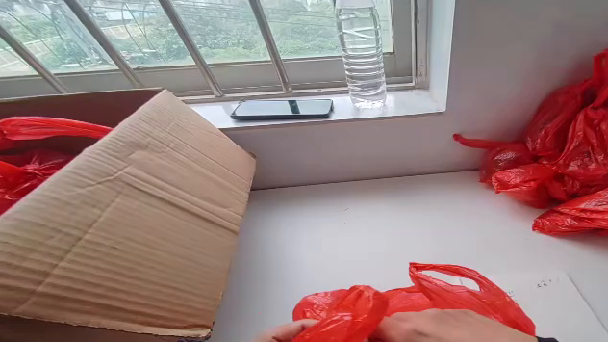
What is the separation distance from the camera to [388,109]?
0.568 meters

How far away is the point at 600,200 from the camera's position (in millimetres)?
307

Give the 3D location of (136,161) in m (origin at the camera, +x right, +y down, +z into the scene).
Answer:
(-0.150, -0.006, 0.362)

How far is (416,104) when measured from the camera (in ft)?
1.839

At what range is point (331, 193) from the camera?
0.683 metres

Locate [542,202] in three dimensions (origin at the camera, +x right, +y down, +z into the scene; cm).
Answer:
(39.3, 5.4, 42.7)

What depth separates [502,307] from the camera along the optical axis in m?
0.191

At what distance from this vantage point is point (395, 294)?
10.48 inches

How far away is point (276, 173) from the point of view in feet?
2.360

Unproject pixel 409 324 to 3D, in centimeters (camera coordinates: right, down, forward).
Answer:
(6.5, 13.5, 17.3)

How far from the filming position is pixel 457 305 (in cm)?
21.5

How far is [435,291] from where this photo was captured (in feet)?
0.768
